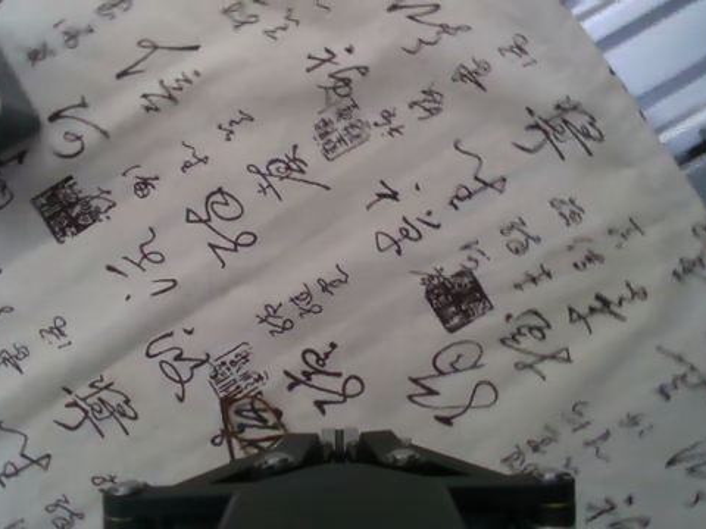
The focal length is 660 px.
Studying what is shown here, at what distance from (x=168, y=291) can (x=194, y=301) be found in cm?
1.6

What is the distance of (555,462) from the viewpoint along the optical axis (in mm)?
375

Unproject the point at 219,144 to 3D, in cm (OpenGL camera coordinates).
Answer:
(-7.6, 6.8, -37.8)

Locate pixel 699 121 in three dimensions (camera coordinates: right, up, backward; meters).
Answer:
(0.193, 0.080, -0.371)

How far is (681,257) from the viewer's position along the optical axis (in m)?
0.37

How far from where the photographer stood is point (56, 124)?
38.1 cm

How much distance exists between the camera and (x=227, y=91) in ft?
1.23

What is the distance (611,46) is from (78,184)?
0.31m

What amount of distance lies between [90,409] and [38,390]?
0.03 metres

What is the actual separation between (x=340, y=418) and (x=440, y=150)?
0.531ft

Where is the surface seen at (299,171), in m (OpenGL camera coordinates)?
(-0.031, 0.053, -0.377)

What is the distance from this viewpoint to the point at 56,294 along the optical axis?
1.258 ft

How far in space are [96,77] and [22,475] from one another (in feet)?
0.77

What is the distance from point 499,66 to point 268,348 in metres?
0.20

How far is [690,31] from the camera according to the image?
14.54 inches

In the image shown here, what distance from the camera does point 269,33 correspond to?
0.37 metres

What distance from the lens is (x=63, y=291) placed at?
38.3 cm

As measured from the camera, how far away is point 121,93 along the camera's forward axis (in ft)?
1.24
